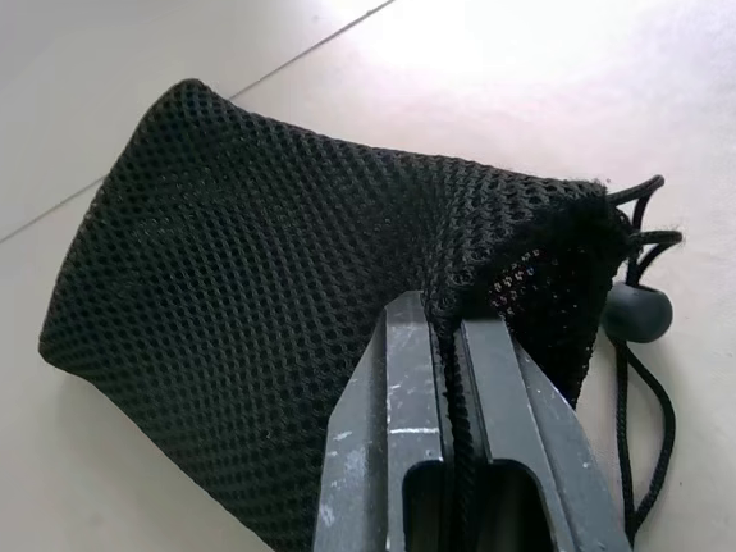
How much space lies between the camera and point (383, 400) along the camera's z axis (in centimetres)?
6.4

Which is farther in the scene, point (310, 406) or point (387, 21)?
point (387, 21)

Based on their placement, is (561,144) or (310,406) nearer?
(310,406)

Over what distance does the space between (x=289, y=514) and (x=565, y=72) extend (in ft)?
0.49

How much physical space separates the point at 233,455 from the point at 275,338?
0.083ft

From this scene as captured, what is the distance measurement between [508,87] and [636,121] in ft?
0.13

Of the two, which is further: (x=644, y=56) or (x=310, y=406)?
(x=644, y=56)

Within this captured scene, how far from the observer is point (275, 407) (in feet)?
0.34

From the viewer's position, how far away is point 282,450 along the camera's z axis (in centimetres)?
10.1

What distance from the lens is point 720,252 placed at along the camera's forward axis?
0.13m

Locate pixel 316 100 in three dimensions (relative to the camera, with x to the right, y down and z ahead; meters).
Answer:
(-0.018, -0.063, 0.181)

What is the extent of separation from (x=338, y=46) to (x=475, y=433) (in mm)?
164

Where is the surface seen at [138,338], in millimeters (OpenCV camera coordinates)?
(-55, 15, 124)

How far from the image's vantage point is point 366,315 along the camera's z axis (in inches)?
4.06

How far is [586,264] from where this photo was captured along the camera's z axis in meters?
0.09

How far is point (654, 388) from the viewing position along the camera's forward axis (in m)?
0.12

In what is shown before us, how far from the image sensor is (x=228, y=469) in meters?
0.11
